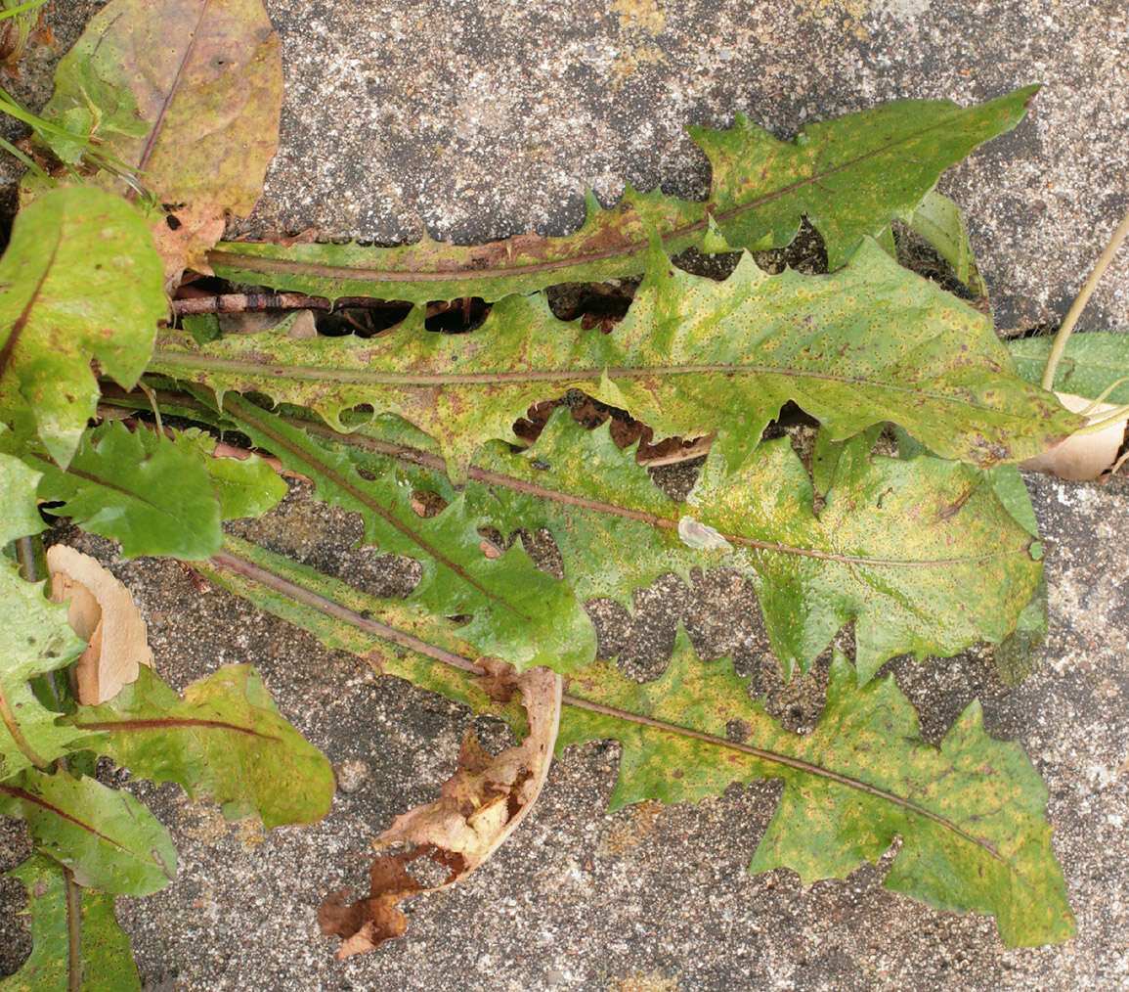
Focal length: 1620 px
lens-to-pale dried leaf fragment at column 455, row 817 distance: 28 centimetres
